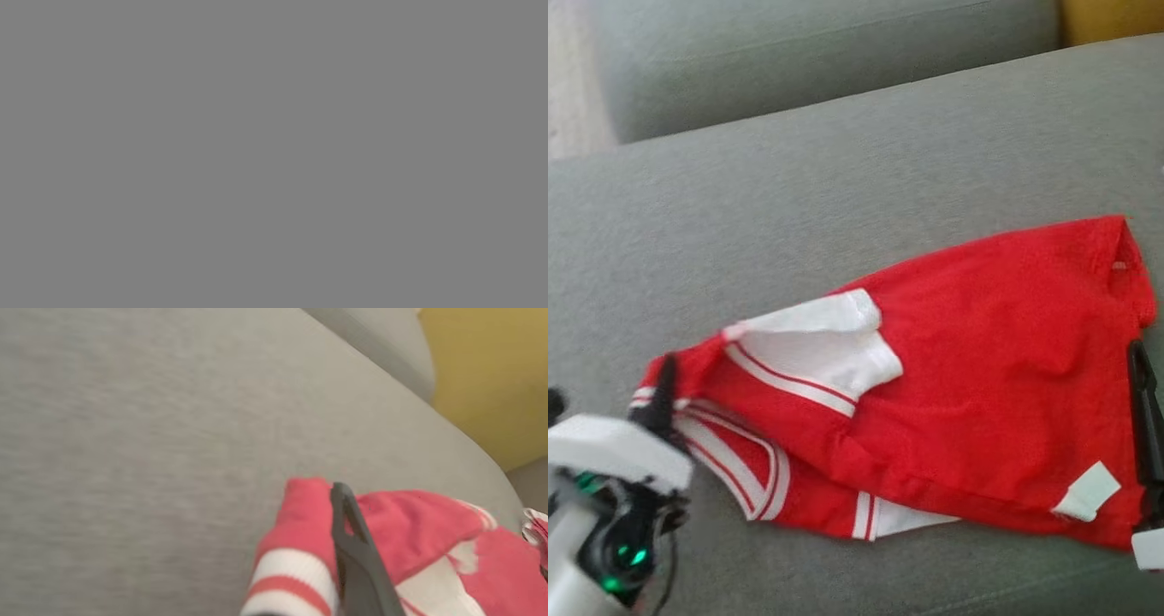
farther from viewpoint the surface at [94, 341] vs the surface at [425, 368]	surface at [425, 368]
depth to the surface at [104, 593] (inches)	4.6
front-most of the surface at [200, 373], the surface at [211, 311]	surface at [200, 373]
